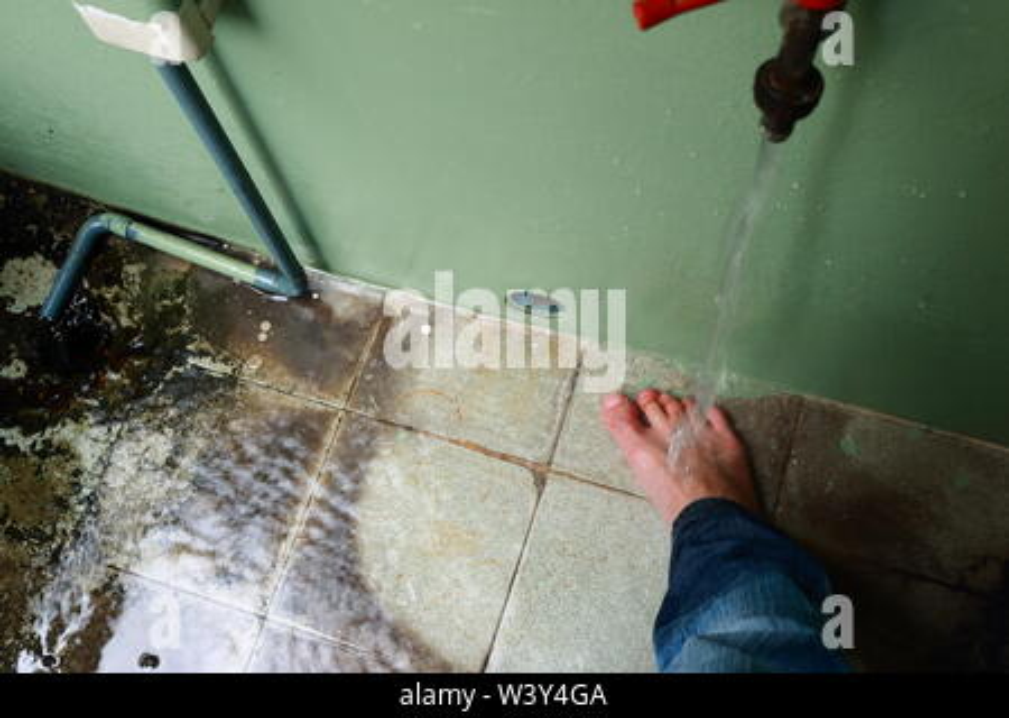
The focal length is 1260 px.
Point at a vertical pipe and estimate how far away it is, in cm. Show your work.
Location: (234, 171)
Edges: (169, 63), (303, 292)
Span in pixels = √((303 - 169)² + (292 - 63)²) = 265 px
Physical span ≈ 34.0 cm
Depth = focal length · physical span / span in pixels = 1260 · 34.0 / 265 = 161.7 cm
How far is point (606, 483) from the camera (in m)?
1.90
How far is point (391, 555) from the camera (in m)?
1.88
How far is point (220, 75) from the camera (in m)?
1.57
